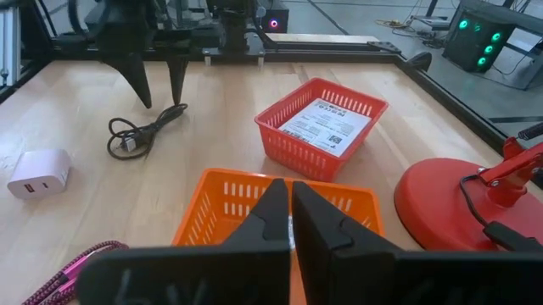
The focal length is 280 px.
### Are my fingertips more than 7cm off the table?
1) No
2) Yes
2

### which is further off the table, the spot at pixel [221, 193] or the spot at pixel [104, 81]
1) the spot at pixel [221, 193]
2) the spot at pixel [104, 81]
1

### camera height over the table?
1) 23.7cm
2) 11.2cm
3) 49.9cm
1

